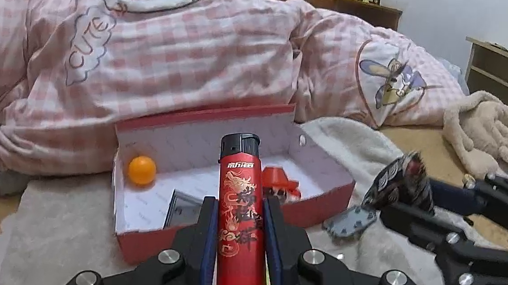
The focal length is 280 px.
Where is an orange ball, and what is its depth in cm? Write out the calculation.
Location: (142, 172)
Edge pixels: (141, 155), (141, 188)
Size in the image = 188 - 155 = 33 px
Physical size ≈ 4.5 cm
Depth = focal length × physical size / size in the image = 280 × 4.5 / 33 = 38.2 cm
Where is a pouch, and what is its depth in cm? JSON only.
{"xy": [404, 182], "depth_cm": 13.4}
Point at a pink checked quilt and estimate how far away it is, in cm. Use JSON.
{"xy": [166, 57], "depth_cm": 37.1}
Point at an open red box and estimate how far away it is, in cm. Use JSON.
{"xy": [147, 244], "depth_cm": 23.9}
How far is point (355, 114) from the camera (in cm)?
54.5
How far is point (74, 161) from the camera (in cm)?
33.2
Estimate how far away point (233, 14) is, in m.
0.42
